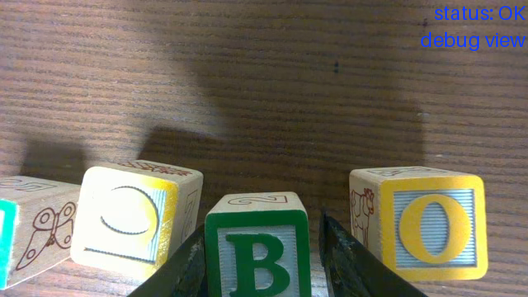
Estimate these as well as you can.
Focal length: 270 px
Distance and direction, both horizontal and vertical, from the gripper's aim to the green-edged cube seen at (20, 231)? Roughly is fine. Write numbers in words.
three inches left / one inch up
